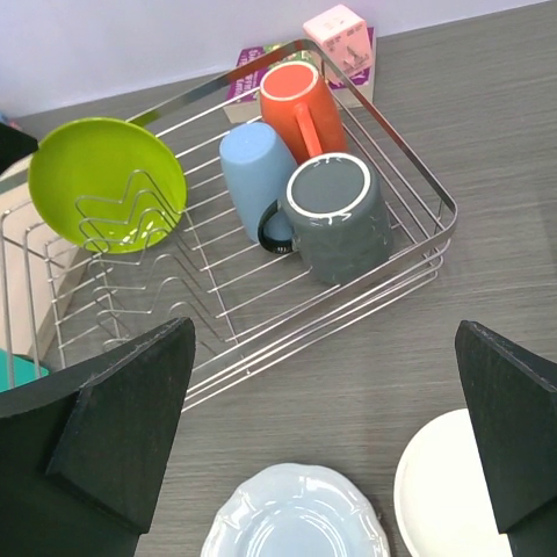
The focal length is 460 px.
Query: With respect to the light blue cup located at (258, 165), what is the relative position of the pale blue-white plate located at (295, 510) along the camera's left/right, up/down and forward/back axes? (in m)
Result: 0.034 m right, 0.277 m down and 0.031 m back
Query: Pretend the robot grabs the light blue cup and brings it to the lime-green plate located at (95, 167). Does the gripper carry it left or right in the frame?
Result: Left
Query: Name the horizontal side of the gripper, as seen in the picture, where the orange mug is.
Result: Left
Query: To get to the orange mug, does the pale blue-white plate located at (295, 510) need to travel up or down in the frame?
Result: Up
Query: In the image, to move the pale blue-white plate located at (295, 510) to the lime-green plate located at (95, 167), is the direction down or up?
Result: Up
